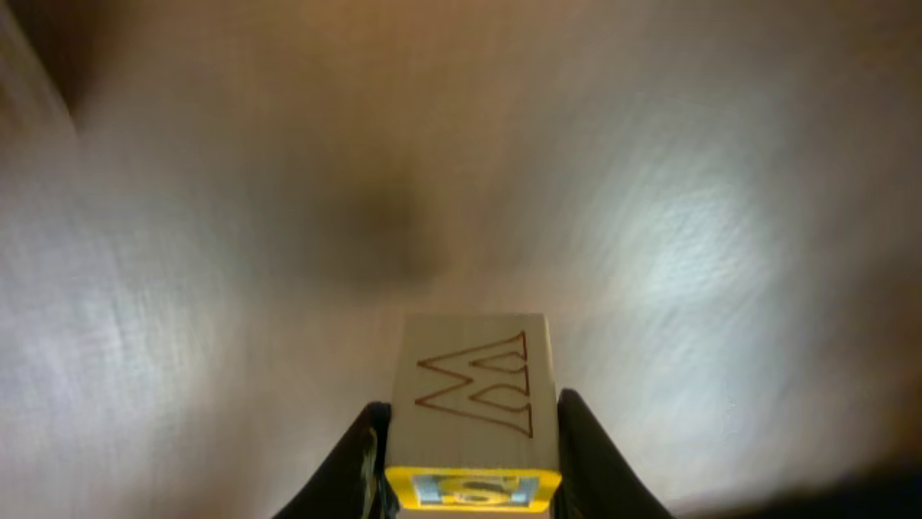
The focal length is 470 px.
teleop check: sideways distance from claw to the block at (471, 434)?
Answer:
right 0.3 cm
